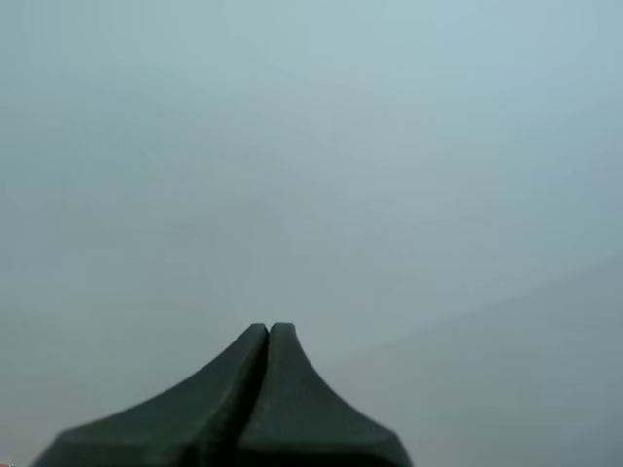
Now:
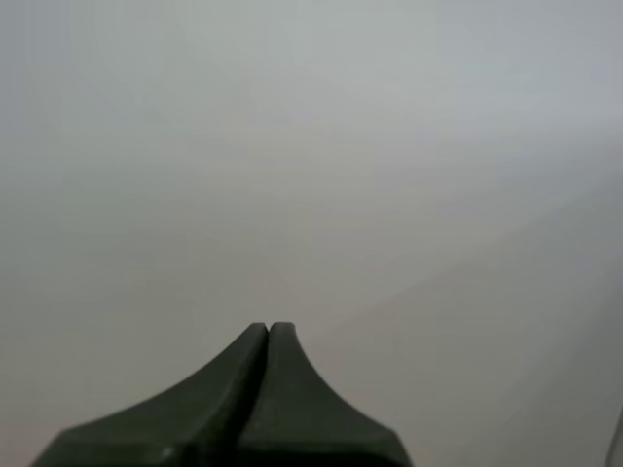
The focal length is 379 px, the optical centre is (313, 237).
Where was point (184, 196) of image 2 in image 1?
[183, 178]
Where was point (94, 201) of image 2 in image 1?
[70, 182]
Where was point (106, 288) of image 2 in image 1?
[99, 286]
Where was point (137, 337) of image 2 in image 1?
[141, 339]
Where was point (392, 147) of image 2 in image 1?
[481, 116]
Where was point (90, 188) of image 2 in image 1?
[61, 165]
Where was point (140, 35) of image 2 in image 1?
out of view
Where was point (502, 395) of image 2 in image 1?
[582, 431]
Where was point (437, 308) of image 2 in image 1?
[514, 331]
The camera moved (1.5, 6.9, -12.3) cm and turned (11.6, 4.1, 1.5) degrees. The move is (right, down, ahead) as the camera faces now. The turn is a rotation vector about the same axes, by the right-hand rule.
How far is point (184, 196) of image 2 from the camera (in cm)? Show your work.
In image 1: (183, 178)
Lens distortion: small
Without the rotation = (183, 178) rotated by (-11.6, -4.1, -1.5) degrees = (153, 259)
Parallax in y = 259 - 196 = 63 px
Pixels from centre = 259 - 237 = 22 px
Depth = (focal length × move down - pixels from centre × move ahead) / parallax = (379 × 6.9 - 22 × (-12.3)) / 63 = (2615.1 - (-270.6)) / 63 = 2885.7 / 63 = 45.8 cm
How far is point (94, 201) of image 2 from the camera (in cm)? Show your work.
In image 1: (70, 182)
Lens distortion: small
Without the rotation = (70, 182) rotated by (-11.6, -4.1, -1.5) degrees = (31, 265)
Parallax in y = 265 - 201 = 64 px
Pixels from centre = 265 - 237 = 28 px
Depth = (focal length × move down - pixels from centre × move ahead) / parallax = (379 × 6.9 - 28 × (-12.3)) / 64 = (2615.1 - (-344.4)) / 64 = 2959.5 / 64 = 46.2 cm
